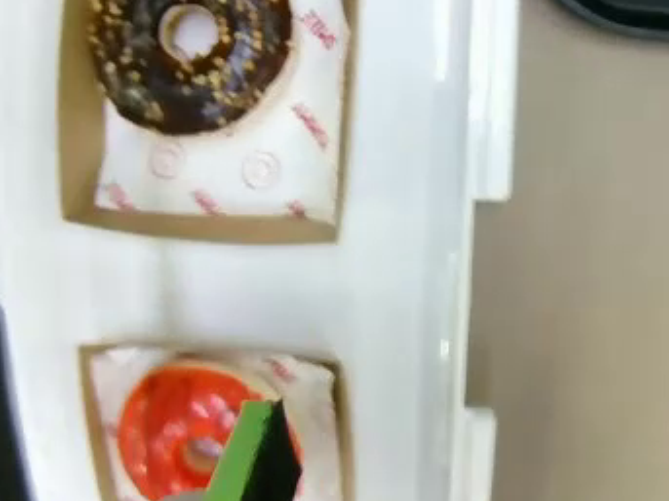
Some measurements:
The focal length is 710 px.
What is the depth value of the spot at (129, 269)? Answer in mm.

343 millimeters

How far from the camera would you say the spot at (422, 153) is? Answer in mm.

312 millimeters

distance from camera to the spot at (467, 484)? Answer in mm.

326 millimeters

